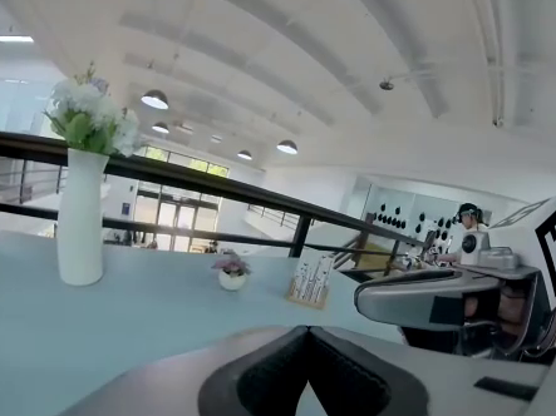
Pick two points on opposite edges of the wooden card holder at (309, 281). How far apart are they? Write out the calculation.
Physical size ~ 9.2 cm
Edge pixels: (294, 273), (328, 282)
Apparent size = sqrt((328 - 294)**2 + (282 - 273)**2) = 35 px
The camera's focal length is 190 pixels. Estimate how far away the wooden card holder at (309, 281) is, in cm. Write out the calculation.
Distance from the camera = focal length * physical size / apparent size = 190 * 9.2 / 35 = 49.9 cm
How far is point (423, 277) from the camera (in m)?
0.161
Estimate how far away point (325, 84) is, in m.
3.396
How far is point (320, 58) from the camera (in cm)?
266.0
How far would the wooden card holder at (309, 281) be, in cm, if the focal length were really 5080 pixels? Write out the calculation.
Distance from the camera = focal length * physical size / apparent size = 5080 * 9.2 / 35 = 1335.3 cm
